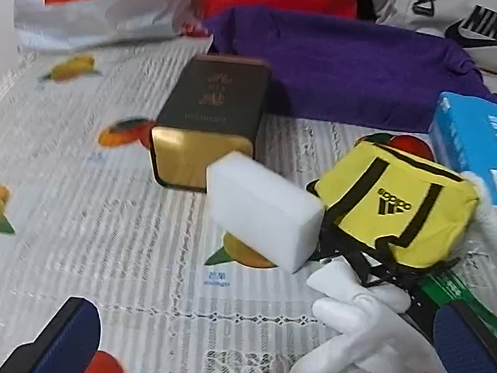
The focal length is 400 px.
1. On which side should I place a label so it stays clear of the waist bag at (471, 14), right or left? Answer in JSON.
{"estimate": "left"}
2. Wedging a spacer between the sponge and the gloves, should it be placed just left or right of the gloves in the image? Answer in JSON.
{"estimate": "left"}
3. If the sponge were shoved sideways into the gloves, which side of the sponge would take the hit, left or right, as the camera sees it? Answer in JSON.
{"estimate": "right"}
